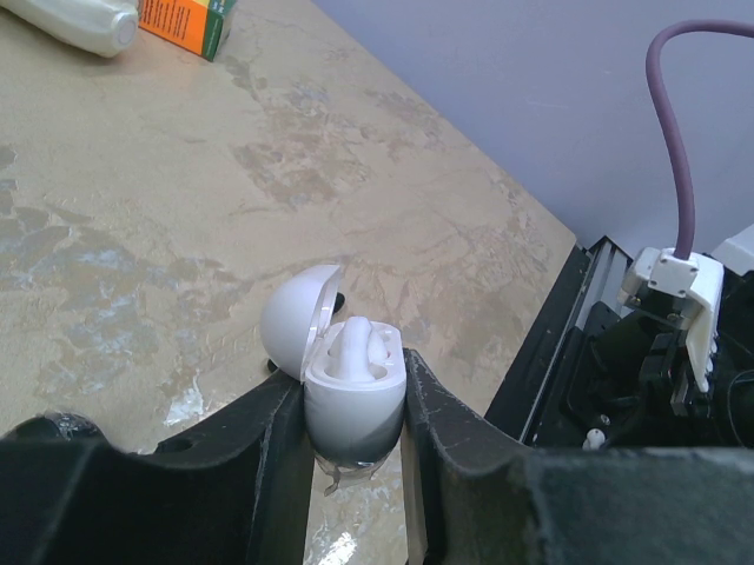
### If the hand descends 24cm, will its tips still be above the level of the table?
no

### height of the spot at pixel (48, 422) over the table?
approx. 2.3cm

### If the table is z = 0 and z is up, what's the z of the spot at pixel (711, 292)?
approx. 16.7cm

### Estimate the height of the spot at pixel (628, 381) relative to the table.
approx. 3.1cm

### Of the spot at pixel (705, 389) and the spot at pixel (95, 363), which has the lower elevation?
the spot at pixel (95, 363)

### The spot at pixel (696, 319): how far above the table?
approx. 15.4cm

